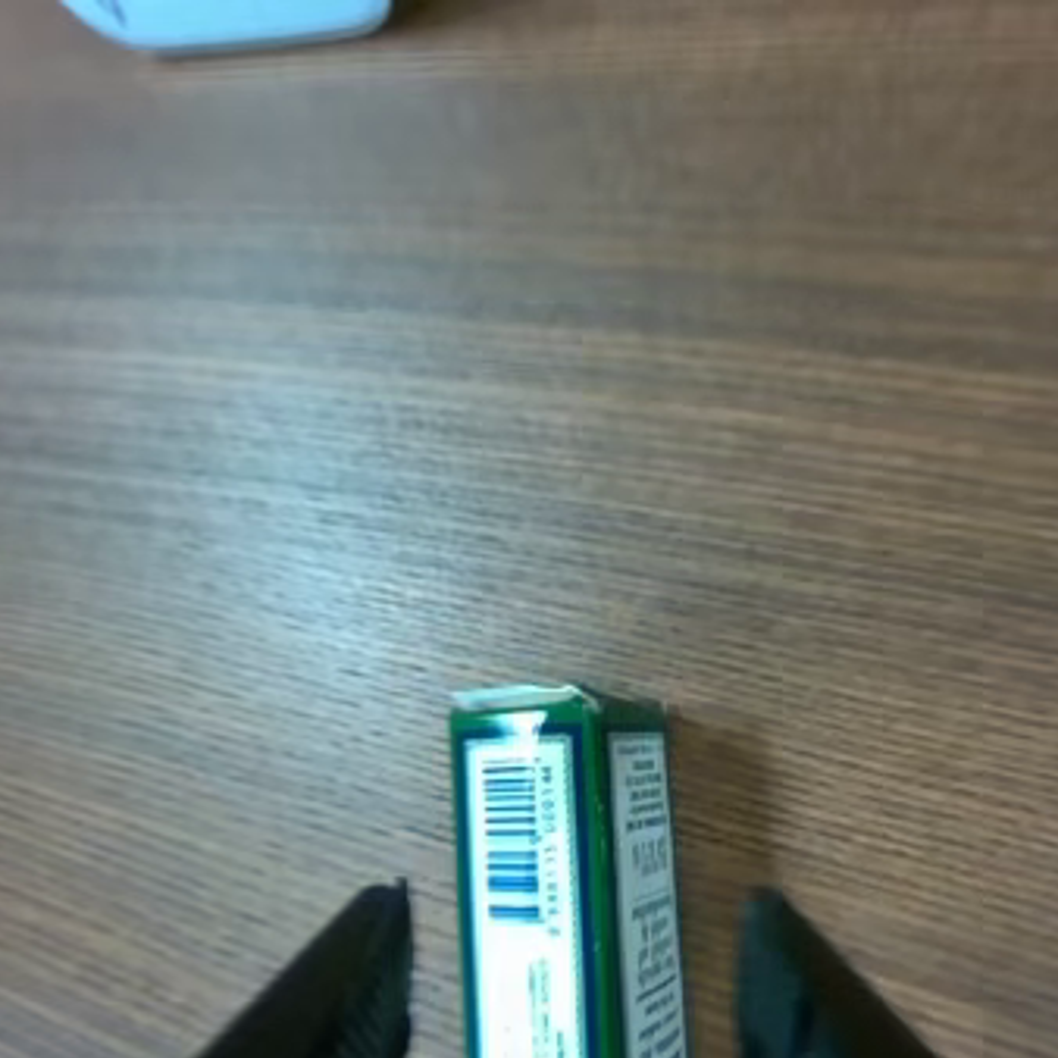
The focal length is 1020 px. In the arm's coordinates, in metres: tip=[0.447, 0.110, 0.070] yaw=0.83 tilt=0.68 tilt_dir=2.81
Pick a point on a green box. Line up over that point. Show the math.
Green box: pixel (558, 749)
Going straight down, the gripper lands at: (724, 854)
Offset right in the image ≈ -0.018 m
Offset up in the image ≈ 0.018 m
Image right, in the arm's axes = (cos(yaw), sin(yaw)) = (cos(0.83), sin(0.83)) = (0.675, 0.738)
Image up, in the arm's axes = (-sin(yaw), cos(yaw)) = (-0.738, 0.675)
Move = offset right × image right + offset up × image up = -0.018 × (0.675, 0.738) + 0.018 × (-0.738, 0.675) = (-0.025, -0.001) m
Goal = tip + move = (0.447, 0.110) + (-0.025, -0.001) = (0.422, 0.109) m
Distance to move = √((-0.025)² + (-0.001)²) = 0.025 m
Already lined up (within 0.02 m)? 0.025 ≥ 0.02, so no
